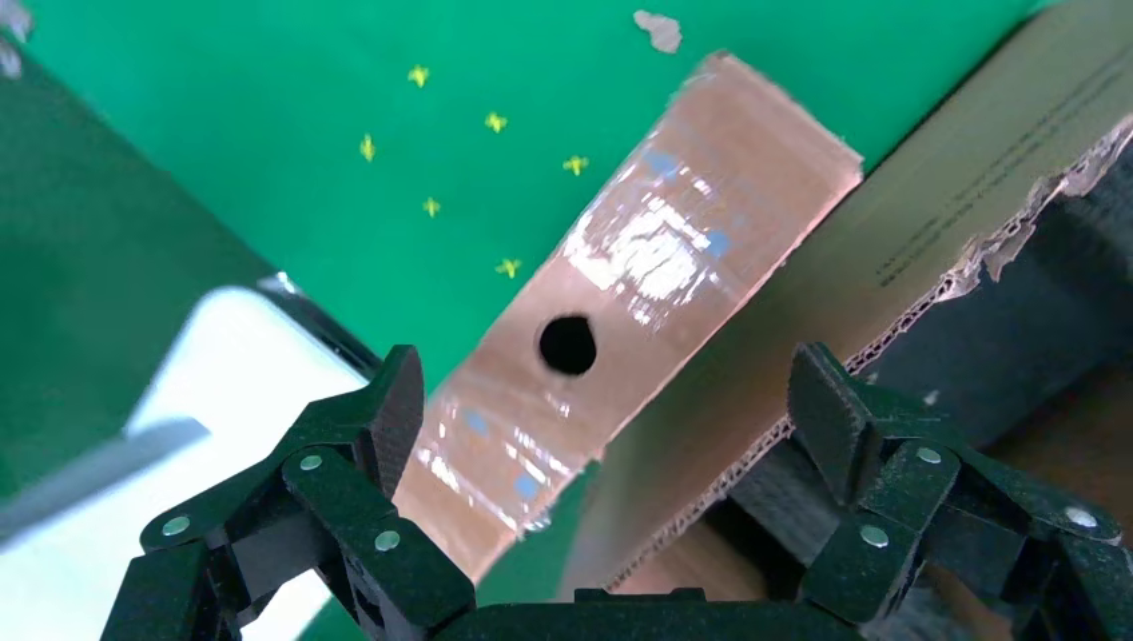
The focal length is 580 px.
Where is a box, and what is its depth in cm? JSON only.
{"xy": [738, 174], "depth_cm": 14.9}
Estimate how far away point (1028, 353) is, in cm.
39.3
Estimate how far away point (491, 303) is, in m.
0.414
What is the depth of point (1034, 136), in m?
0.212
